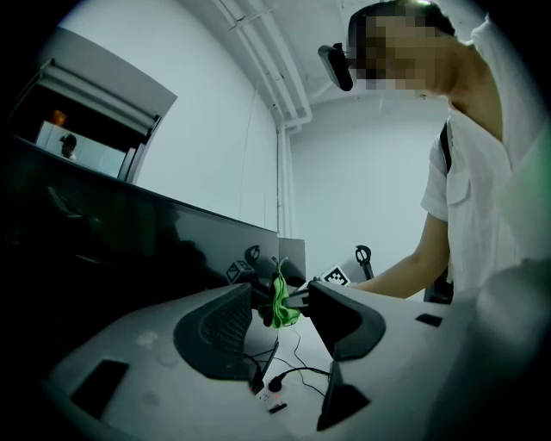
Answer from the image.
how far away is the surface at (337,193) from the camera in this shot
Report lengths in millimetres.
1445
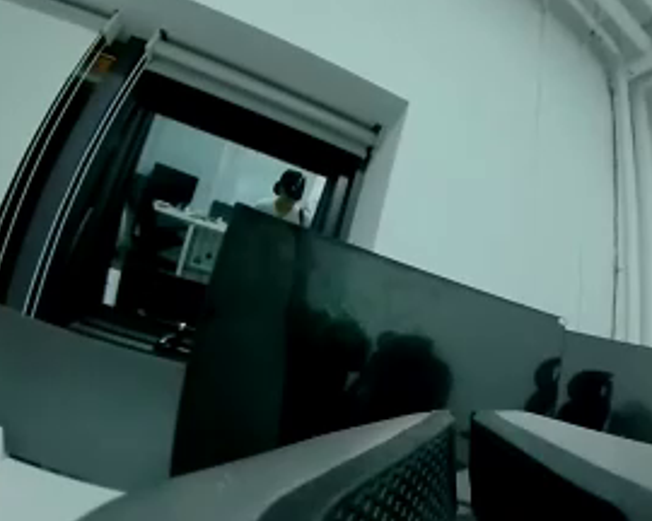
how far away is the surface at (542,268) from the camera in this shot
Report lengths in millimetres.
1065
